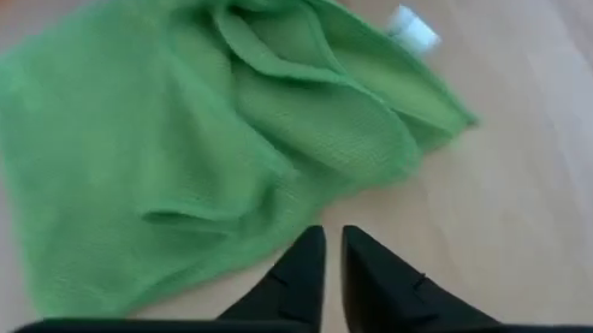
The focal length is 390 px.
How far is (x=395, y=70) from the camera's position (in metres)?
0.168

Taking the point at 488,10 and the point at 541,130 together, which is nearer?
the point at 541,130

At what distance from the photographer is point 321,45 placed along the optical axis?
0.162 m

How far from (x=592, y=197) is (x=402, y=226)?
7.7cm

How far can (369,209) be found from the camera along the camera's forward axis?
0.164 m

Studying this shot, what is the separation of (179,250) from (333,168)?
2.79 inches

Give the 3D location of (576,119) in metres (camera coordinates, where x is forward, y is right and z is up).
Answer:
(0.167, 0.121, 0.020)

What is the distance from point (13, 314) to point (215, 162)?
0.112m

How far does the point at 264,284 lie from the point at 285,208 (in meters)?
0.087

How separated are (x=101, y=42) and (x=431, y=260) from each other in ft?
0.621

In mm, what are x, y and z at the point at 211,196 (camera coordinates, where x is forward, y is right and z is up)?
(150, -33, -12)

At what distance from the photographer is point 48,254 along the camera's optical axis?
16.4 centimetres

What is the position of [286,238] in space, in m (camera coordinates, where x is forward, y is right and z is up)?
(0.160, -0.004, -0.030)

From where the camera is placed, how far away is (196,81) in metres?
0.161

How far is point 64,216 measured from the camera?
169 mm

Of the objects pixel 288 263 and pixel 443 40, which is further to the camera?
pixel 443 40

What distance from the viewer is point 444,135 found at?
0.542 feet

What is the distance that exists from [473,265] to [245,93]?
0.115 meters

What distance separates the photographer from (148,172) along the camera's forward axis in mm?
157

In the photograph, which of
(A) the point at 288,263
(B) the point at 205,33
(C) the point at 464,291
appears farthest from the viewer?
(B) the point at 205,33

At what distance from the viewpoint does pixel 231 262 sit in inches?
6.18

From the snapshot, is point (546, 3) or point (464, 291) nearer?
point (464, 291)

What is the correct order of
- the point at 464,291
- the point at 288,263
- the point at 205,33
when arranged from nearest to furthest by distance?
the point at 288,263, the point at 464,291, the point at 205,33
